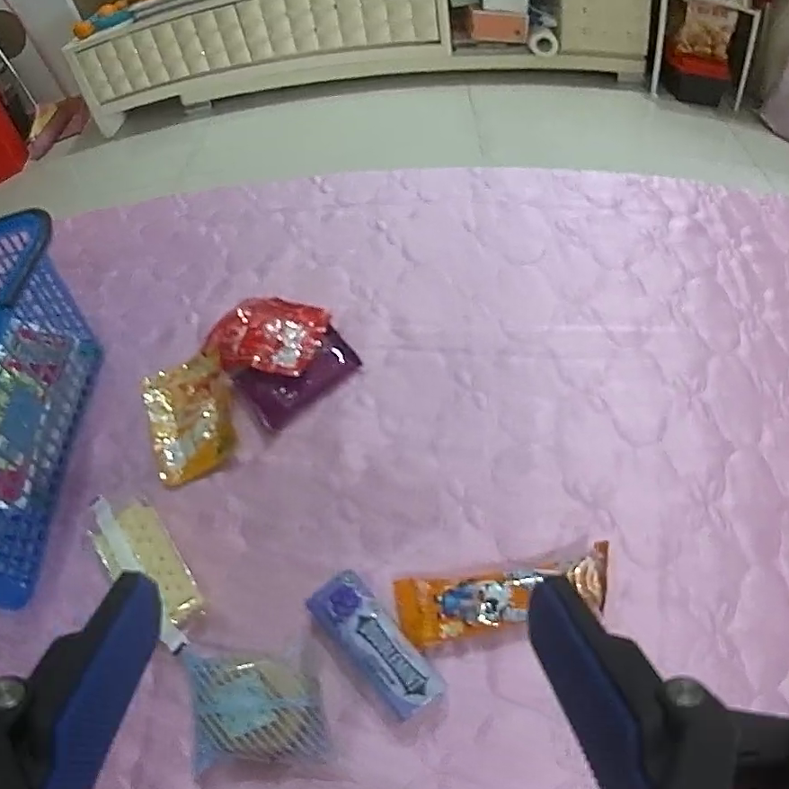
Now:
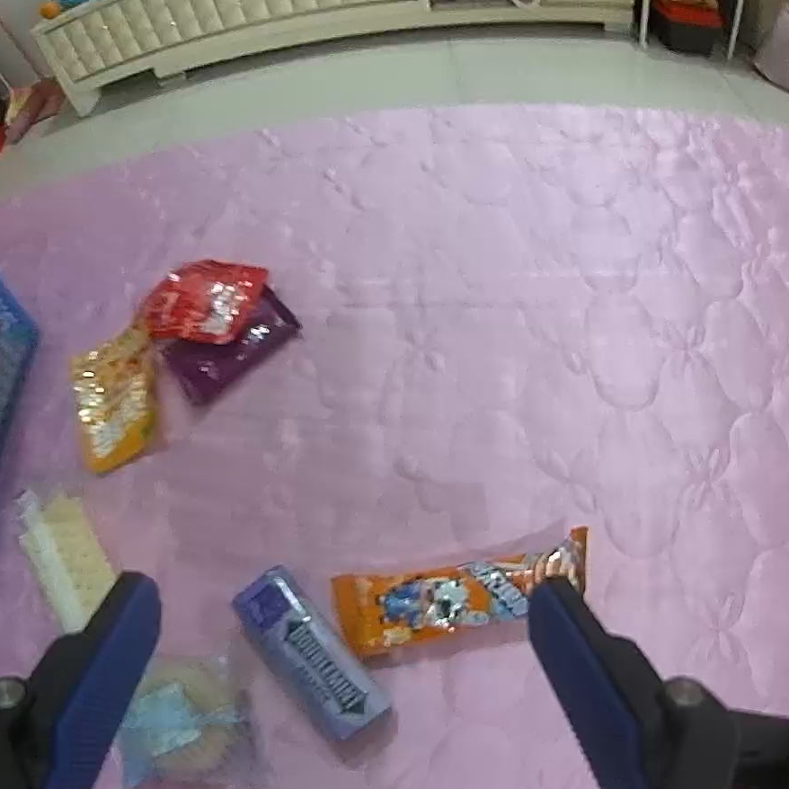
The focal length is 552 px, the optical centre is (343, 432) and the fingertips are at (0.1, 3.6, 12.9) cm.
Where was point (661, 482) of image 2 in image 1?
[668, 506]
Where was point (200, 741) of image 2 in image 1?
[277, 723]
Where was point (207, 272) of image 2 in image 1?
[273, 309]
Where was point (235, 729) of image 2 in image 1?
[307, 712]
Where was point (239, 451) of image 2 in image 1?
[307, 471]
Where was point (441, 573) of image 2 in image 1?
[489, 577]
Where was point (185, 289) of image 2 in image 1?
[254, 324]
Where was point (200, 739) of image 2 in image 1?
[277, 721]
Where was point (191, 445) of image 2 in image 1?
[262, 464]
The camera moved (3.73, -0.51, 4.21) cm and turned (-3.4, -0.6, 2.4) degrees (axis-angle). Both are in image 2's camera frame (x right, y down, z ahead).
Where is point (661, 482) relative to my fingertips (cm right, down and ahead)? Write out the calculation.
In image 1: (668, 506)
Lens distortion: too large to triangulate
Depth ≈ 23.1 cm
Right of the camera ≈ 15.2 cm
Down from the camera ≈ 2.4 cm
Offset = (right, down, depth) − fingertips = (15.2, 2.4, 23.1) − (0.1, 3.6, 12.9) = (15.1, -1.2, 10.2) cm
Between the fingers? no
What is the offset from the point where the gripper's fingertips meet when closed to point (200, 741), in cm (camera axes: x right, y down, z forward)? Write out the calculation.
In image 1: (277, 723)
Lens distortion: too large to triangulate
Depth ≈ 20.5 cm
Right of the camera ≈ -6.1 cm
Down from the camera ≈ 13.3 cm
Offset = (right, down, depth) − fingertips = (-6.1, 13.3, 20.5) − (0.1, 3.6, 12.9) = (-6.2, 9.7, 7.6) cm
Between the fingers? no
